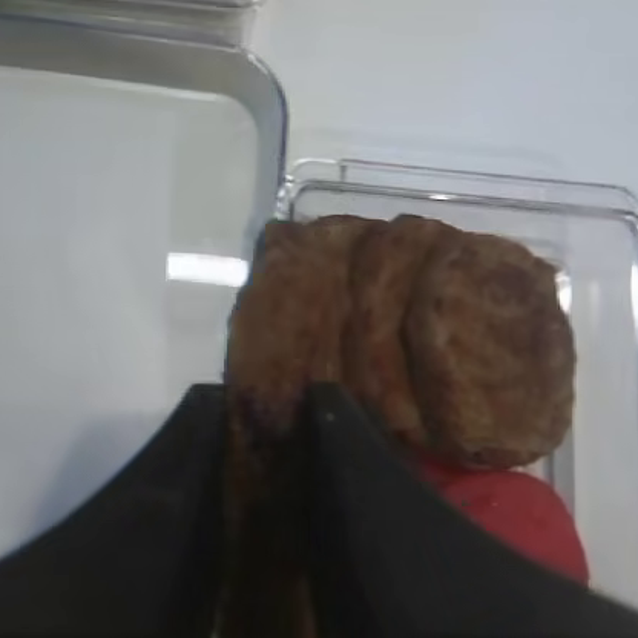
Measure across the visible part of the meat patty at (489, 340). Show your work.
True span ≈ 8.4 cm
Edge pixels: (474, 234), (507, 466)
Span in pixels = √((507 - 474)² + (466 - 234)²) = 234 px
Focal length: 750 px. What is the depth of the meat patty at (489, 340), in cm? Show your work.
Depth = focal length × true span / span in pixels = 750 × 8.4 / 234 = 26.9 cm
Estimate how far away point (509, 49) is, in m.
0.344
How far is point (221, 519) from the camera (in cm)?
10.7
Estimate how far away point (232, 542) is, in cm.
11.5
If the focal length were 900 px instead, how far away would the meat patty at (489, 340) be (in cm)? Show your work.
Depth = focal length × true span / span in pixels = 900 × 8.4 / 234 = 32.3 cm
